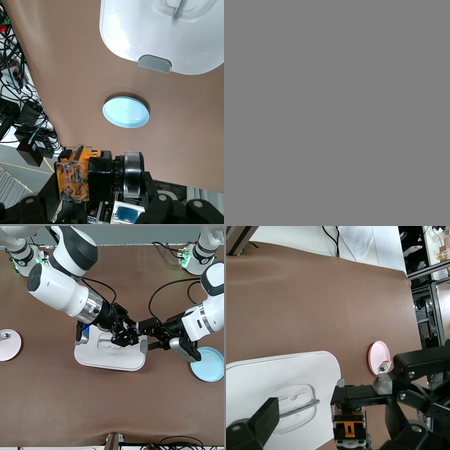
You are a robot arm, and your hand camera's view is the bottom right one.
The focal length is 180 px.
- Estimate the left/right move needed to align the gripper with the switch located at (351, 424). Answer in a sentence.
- The left-right offset of the switch located at (351, 424) with respect to the end effector is 0.017 m to the right.
